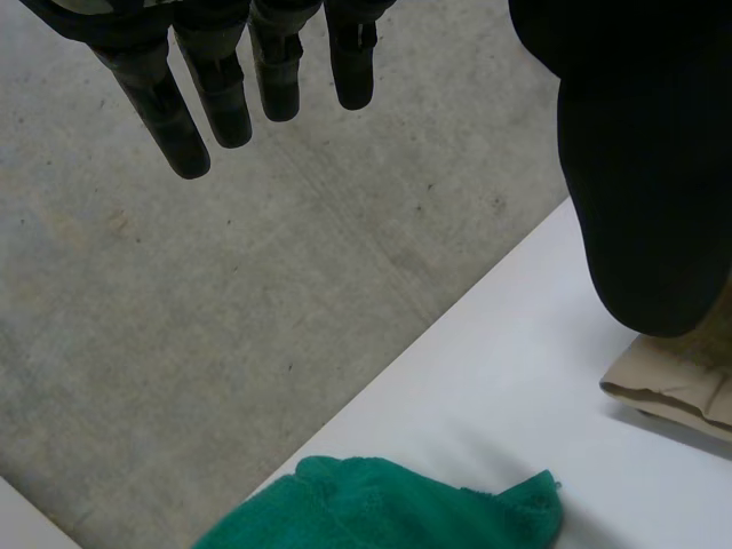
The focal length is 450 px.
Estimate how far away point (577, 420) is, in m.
0.325
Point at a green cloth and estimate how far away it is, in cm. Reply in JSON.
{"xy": [378, 508], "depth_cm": 32.0}
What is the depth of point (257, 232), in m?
0.648
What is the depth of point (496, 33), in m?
0.729
